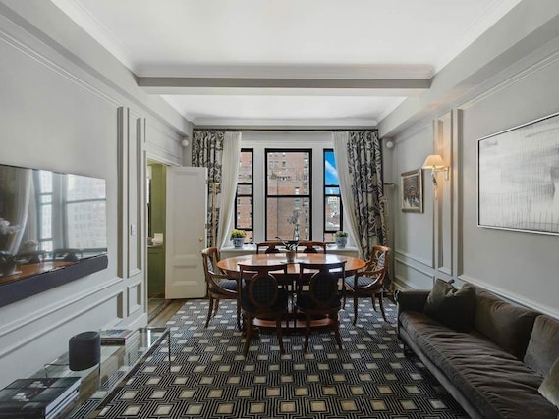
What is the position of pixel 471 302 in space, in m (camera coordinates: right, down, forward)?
(1.64, 0.80, 2.72)

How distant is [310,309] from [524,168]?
7.32ft

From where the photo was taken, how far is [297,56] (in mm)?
3226

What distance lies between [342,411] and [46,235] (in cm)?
236

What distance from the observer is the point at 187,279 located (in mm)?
5046

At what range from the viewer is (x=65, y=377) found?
2030 mm

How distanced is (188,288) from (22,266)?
10.3 feet

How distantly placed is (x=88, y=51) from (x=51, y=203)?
128cm

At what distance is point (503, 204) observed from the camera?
269 cm

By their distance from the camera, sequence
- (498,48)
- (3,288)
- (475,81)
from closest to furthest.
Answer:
1. (3,288)
2. (498,48)
3. (475,81)

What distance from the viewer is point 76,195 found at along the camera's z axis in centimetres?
256

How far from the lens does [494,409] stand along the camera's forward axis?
5.37 ft

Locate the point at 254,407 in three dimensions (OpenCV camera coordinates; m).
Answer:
(-0.17, 1.43, 2.35)

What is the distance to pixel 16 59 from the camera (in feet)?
6.81

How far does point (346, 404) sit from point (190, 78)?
3432 mm

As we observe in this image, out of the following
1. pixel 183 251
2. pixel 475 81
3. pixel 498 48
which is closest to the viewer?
pixel 498 48

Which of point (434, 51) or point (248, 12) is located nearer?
point (248, 12)

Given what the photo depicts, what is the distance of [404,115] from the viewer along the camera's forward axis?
4.36 m

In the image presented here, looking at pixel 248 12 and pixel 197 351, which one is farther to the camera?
pixel 197 351

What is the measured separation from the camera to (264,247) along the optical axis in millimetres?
5366

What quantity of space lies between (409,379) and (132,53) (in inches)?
154

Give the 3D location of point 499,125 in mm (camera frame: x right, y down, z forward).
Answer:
(1940, -744, 2791)

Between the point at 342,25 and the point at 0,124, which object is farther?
the point at 342,25
